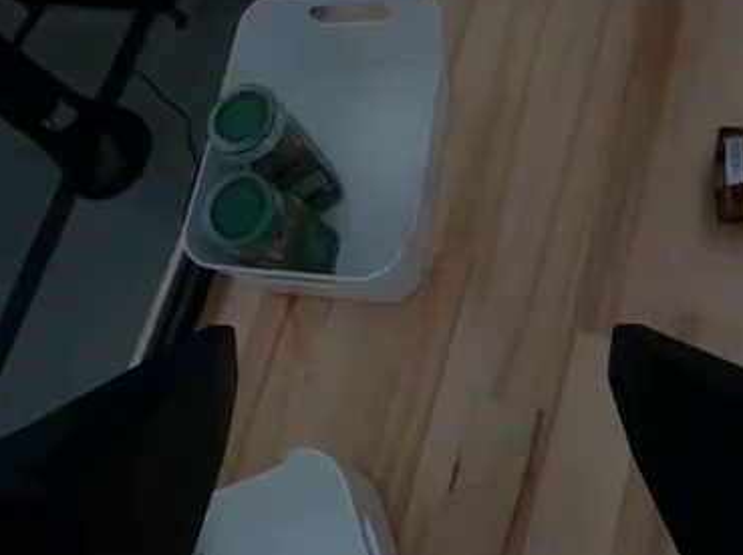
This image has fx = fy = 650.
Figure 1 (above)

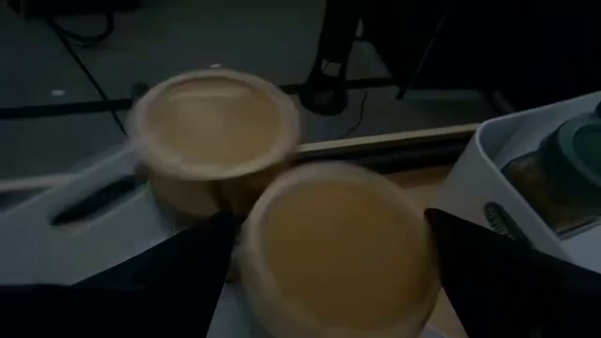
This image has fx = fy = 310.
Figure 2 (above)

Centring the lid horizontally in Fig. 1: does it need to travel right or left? right
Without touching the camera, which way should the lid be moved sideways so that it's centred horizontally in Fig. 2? left
